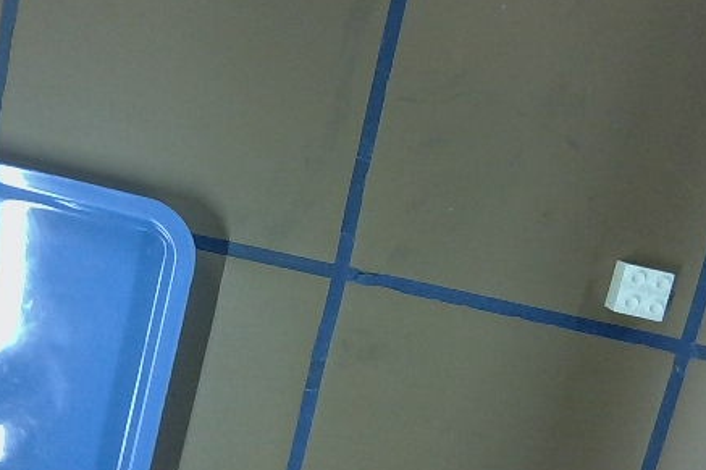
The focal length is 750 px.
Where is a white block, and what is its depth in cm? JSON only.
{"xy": [640, 289], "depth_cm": 47.9}
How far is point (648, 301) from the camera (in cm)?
48.0
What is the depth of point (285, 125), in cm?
48.9
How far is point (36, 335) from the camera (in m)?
0.513
